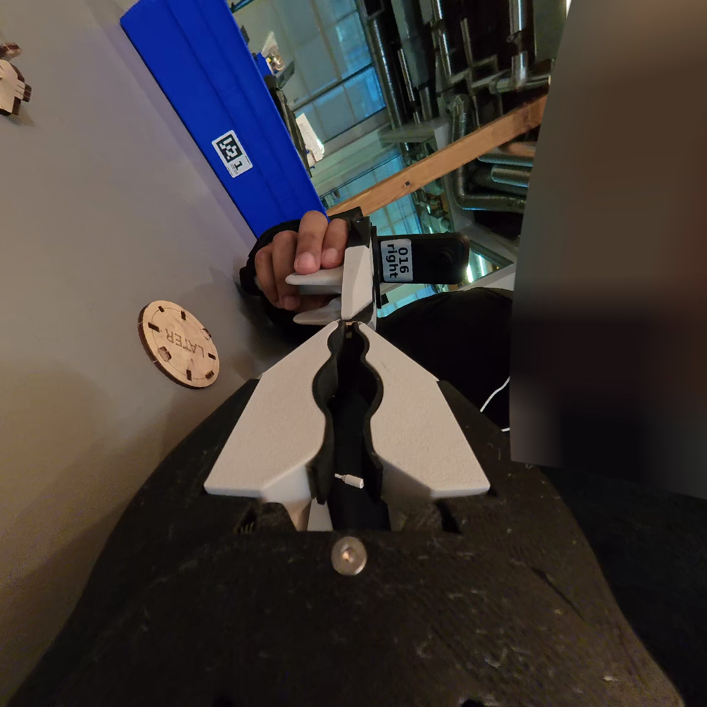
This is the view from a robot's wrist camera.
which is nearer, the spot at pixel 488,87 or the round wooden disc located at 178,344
the round wooden disc located at 178,344
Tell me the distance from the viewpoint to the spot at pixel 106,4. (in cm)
about 28.1 cm
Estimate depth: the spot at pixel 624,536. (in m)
about 0.191 m
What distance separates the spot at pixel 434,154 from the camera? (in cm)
about 258.5 cm
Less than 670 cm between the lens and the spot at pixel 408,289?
yes
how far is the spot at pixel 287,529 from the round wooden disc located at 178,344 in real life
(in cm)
about 13.7 cm
